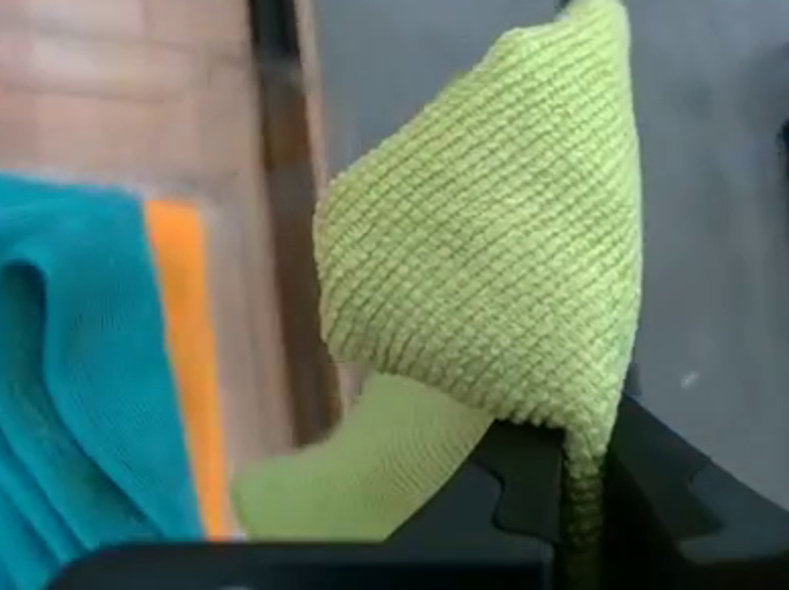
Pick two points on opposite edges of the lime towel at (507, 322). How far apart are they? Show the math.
Actual size ≈ 4.5 cm
Edges: (320, 303), (635, 336)
Size in the image = √((635 − 320)² + (336 − 303)²) = 317 px
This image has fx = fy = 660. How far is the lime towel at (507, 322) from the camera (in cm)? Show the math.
Distance = focal length × actual size ÷ size in the image = 660 × 4.5 ÷ 317 = 9.4 cm
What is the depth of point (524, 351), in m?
0.09
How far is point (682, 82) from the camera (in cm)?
200.6
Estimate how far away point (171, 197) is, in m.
0.31
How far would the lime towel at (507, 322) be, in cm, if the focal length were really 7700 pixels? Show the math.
Distance = focal length × actual size ÷ size in the image = 7700 × 4.5 ÷ 317 = 109.3 cm
